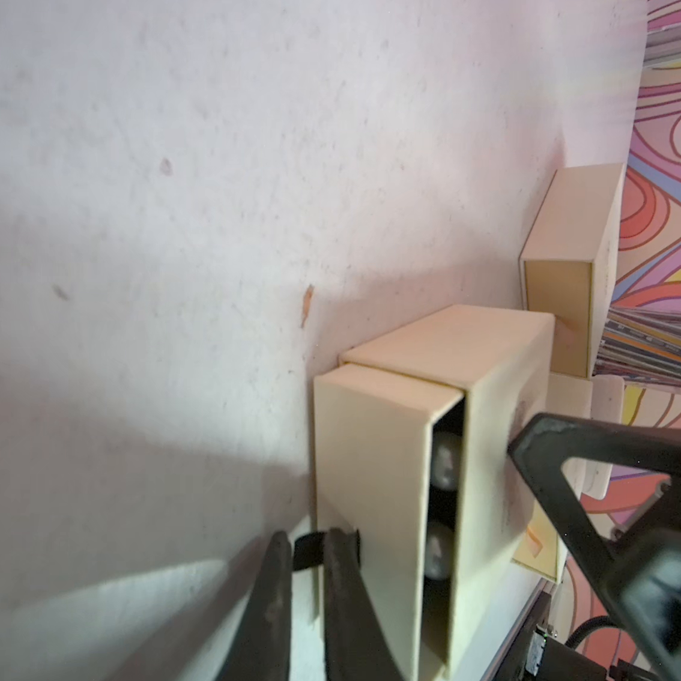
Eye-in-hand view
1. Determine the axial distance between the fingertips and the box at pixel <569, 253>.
Approx. 14.6 cm.
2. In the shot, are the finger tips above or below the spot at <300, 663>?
The finger tips appear above the spot at <300, 663> in the shot.
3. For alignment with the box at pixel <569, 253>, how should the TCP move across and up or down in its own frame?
It's 14.3 cm to the right and 2.5 cm up in the gripper's frame.
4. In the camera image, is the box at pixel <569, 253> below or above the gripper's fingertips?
In the camera image, the box at pixel <569, 253> is above the gripper's fingertips.
